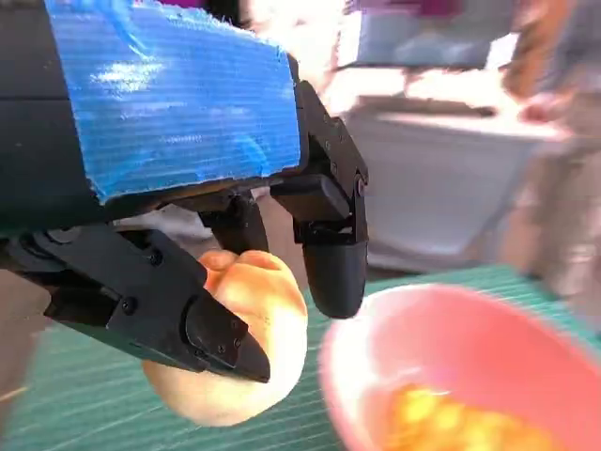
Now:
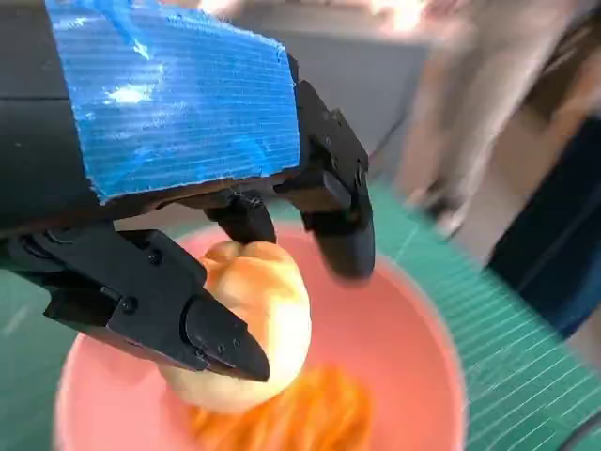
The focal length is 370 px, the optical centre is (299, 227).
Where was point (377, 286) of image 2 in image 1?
[541, 350]
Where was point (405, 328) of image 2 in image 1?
[577, 390]
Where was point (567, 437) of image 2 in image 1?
out of view
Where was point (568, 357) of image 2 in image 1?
out of view
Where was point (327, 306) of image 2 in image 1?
[487, 367]
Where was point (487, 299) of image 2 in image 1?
out of view
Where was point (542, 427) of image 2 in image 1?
out of view
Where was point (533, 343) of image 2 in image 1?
out of view
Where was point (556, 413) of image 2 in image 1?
out of view
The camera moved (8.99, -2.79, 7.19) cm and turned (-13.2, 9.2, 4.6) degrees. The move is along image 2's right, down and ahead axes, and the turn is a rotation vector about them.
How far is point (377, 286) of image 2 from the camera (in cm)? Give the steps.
Same point in image 1: (541, 350)
Lens distortion: small
With the camera's turn undone = (541, 350) rotated by (13.2, -9.2, -4.6) degrees = (461, 239)
Shift in x = 461 - 377 = 84 px
Pixels from centre = 461 - 299 = 162 px
Depth = (focal length × move right - pixels from centre × move ahead) / shift = (370 × 8.99 - 162 × 7.19) / 84 = (3326.3 - 1164.78) / 84 = 2161.52 / 84 = 25.7 cm
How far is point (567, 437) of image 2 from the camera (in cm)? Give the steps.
Same point in image 1: out of view, so can't triangulate
Estimated depth ≈ 25.9 cm
